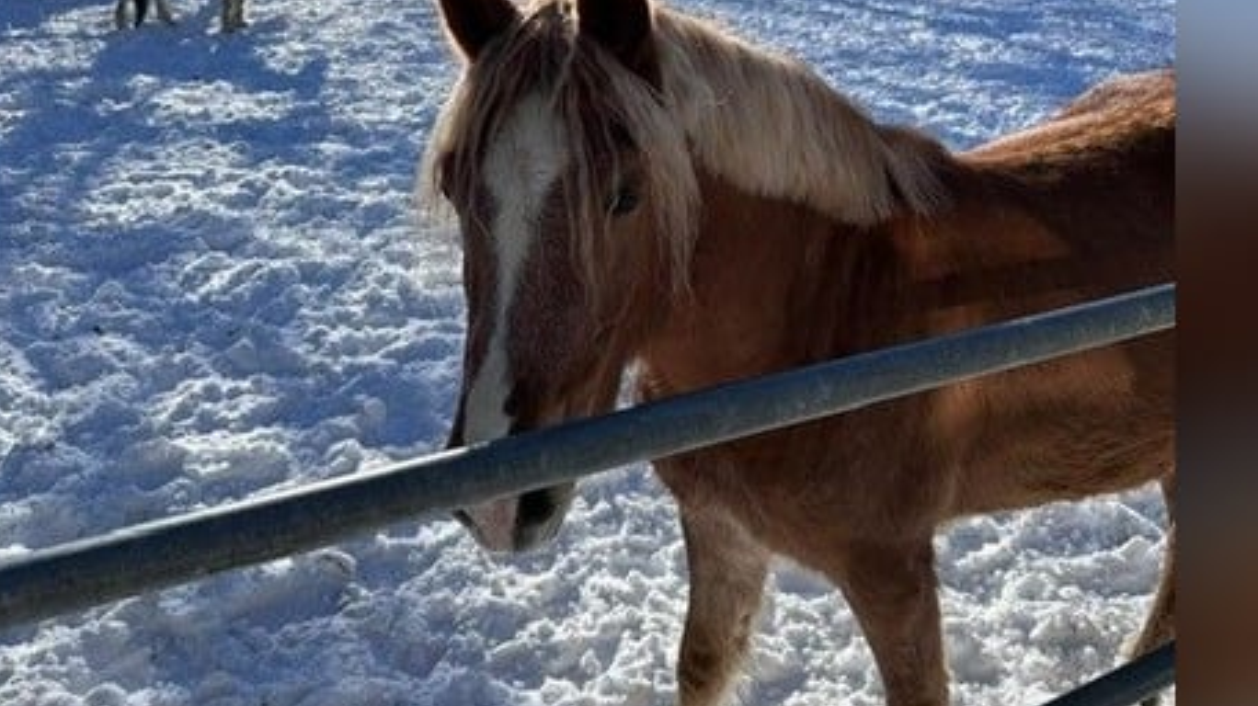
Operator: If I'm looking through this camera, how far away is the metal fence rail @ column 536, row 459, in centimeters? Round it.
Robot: 124 cm
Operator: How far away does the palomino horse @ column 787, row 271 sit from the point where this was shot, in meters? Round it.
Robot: 2.32 m
